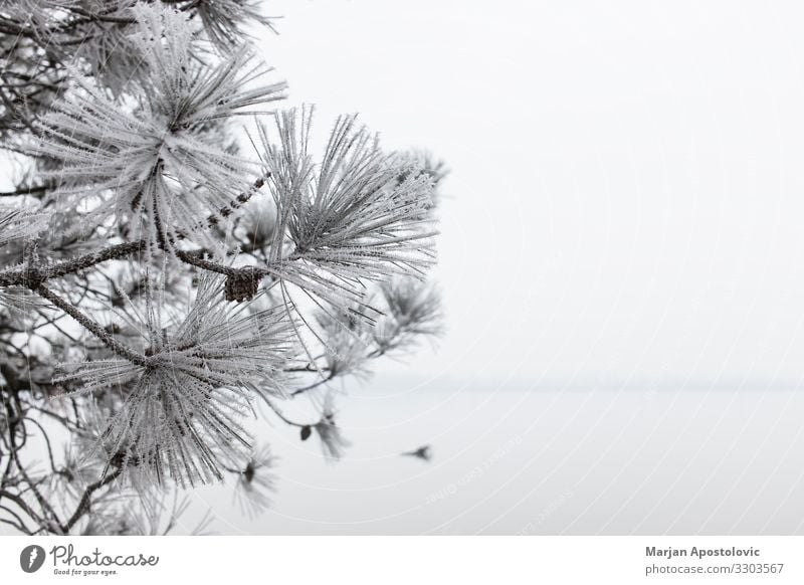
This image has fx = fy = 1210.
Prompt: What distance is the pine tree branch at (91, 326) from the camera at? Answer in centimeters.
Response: 105.9 centimeters, roughly.

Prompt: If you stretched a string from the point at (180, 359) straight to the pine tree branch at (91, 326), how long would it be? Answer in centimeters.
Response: About 8.3 centimeters apart.

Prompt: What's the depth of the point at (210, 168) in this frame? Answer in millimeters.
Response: That's 888 millimeters.

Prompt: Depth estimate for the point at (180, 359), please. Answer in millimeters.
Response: It's 1083 millimeters away.

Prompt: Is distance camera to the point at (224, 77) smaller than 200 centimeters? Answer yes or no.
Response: Yes

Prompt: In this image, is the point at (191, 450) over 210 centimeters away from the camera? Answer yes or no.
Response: No

